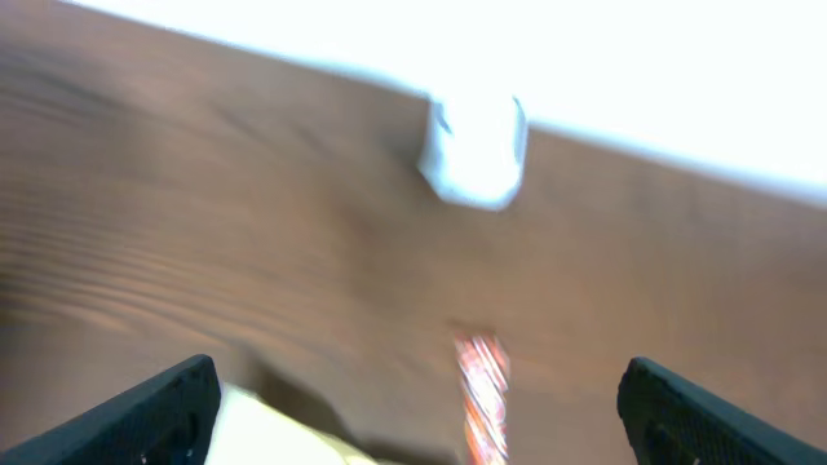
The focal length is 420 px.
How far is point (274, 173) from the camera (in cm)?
41.2
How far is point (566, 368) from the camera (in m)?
0.419
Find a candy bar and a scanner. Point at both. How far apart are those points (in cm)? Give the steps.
Candy bar: at (482, 401), depth: about 39.0 cm
Scanner: at (474, 147), depth: about 41.5 cm
Offset in the image plane: about 24.1 cm
Depth offset = 41.5 - 39.0 = 2.5 cm
Straight-line distance = sqrt(offset in the image plane^2 + depth offset^2) = sqrt(24.1^2 + 2.5^2) = 24.2 cm
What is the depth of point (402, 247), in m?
0.419
